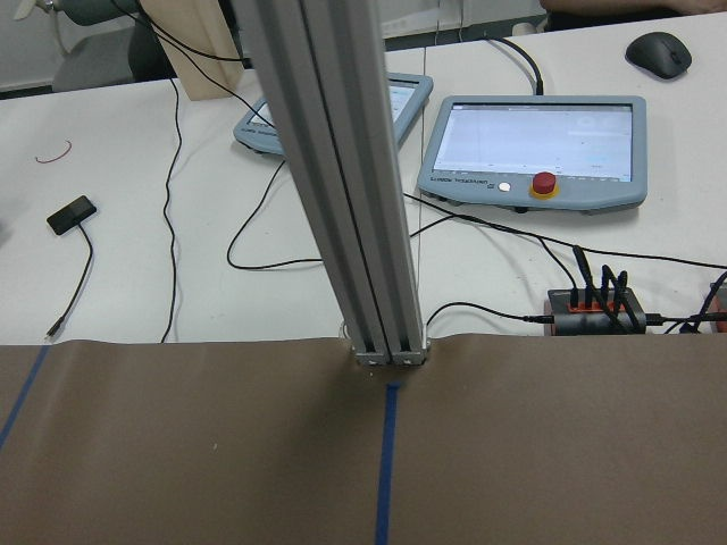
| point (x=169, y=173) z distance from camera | 845 mm |
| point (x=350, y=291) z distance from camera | 420 mm |
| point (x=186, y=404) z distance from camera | 505 mm |
